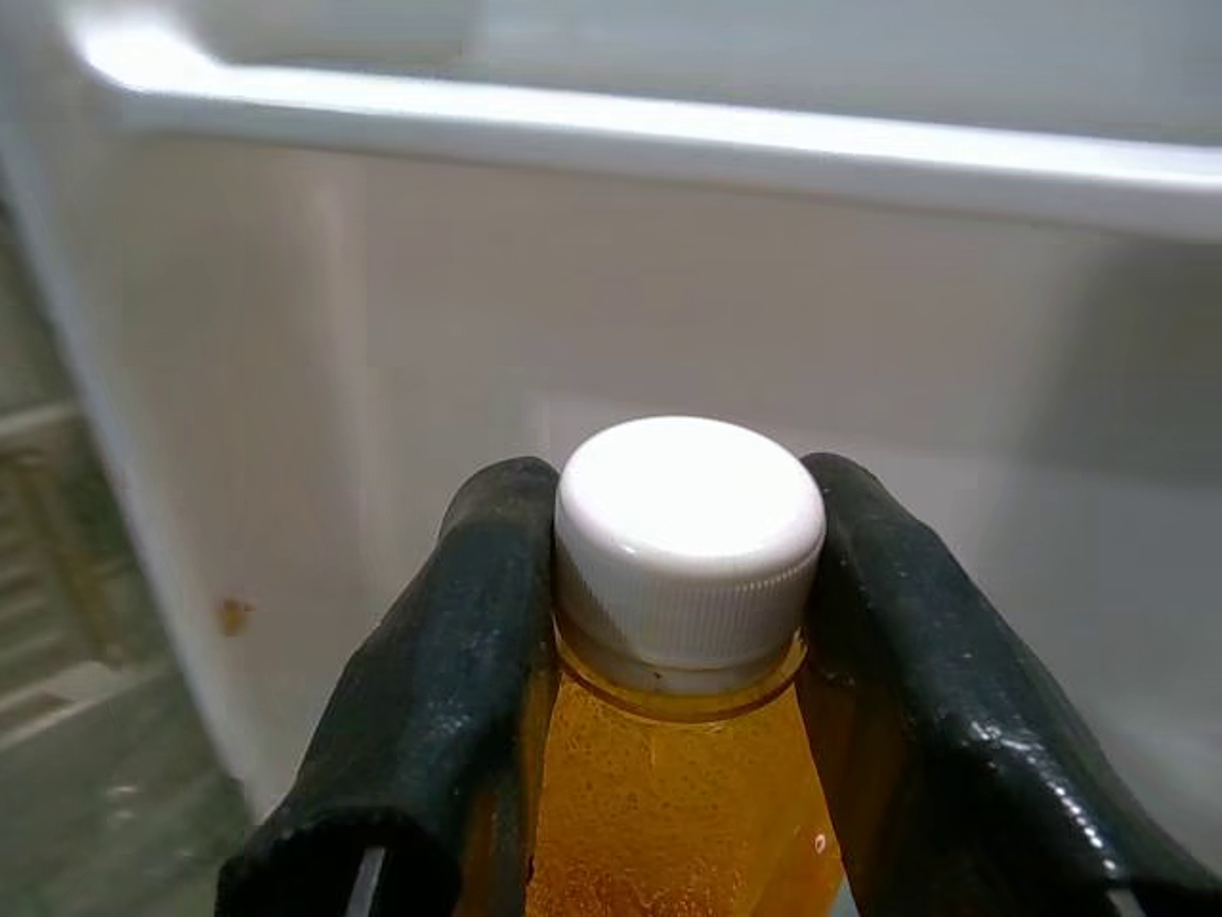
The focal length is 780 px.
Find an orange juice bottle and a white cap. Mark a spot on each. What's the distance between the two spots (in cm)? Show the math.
Orange juice bottle: at (680, 807), depth ≈ 8.5 cm
White cap: at (690, 520), depth ≈ 7.3 cm
Gap across the image ≈ 3.3 cm
Depth gap = 8.5 - 7.3 = 1.2 cm
Straight-line distance = √(gap across the image² + depth gap²) = √(3.3² + 1.2²) = 3.5 cm
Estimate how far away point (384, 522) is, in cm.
28.0
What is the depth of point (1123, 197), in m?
0.123
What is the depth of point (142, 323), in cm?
18.5
